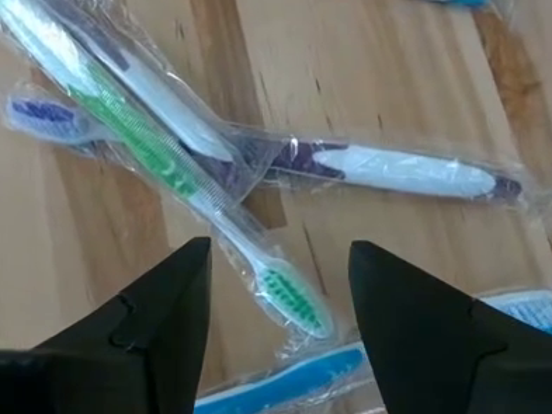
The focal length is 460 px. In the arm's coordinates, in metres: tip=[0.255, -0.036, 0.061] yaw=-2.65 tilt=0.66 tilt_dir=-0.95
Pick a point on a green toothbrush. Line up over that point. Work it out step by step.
Green toothbrush: at (44, 38)
Spot straight below the gripper: (285, 283)
Gap right in the image ≈ -0.084 m
Gap up in the image ≈ 0.087 m
Image right, in the arm's axes = (cos(yaw), sin(yaw)) = (cos(-2.65), sin(-2.65)) = (-0.882, -0.472)
Image up, in the arm's axes = (-sin(yaw), cos(yaw)) = (0.472, -0.882)
Move = gap right × image right + gap up × image up = -0.084 × (-0.882, -0.472) + 0.087 × (0.472, -0.882) = (0.115, -0.037) m
Target = tip + move = (0.255, -0.036) + (0.115, -0.037) = (0.370, -0.073) m
Distance to move = √(0.115² + (-0.037)²) = 0.121 m
Lined up before moving (within 0.02 m)? 0.121 ≥ 0.02, so no
